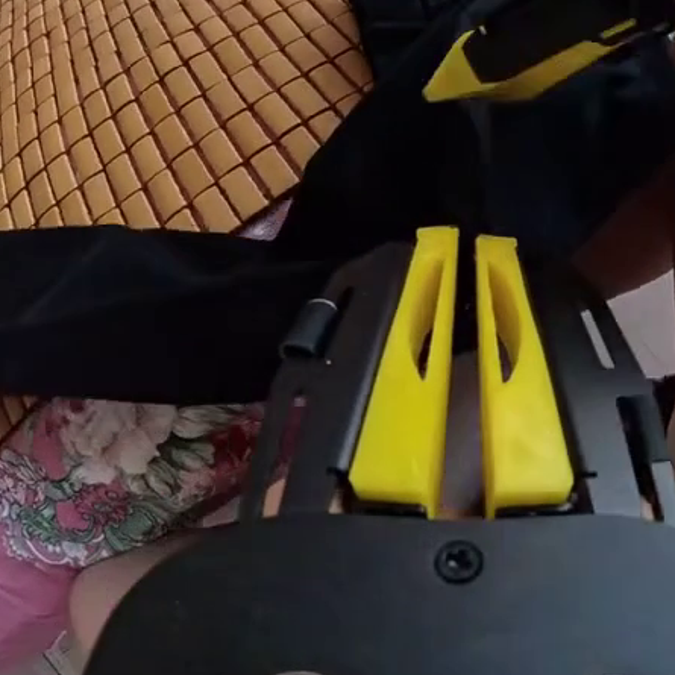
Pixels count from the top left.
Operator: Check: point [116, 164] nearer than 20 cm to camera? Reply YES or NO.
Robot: NO
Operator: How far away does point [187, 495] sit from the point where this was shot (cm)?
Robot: 30.3 cm
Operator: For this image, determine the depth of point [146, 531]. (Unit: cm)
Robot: 30.7 cm
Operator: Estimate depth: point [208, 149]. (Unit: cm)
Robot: 29.4 cm
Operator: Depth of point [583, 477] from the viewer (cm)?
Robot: 6.1 cm
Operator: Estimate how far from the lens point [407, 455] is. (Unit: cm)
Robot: 7.2 cm
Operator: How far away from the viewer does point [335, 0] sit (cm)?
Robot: 30.0 cm
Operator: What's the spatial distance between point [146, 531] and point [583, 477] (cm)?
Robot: 33.3 cm
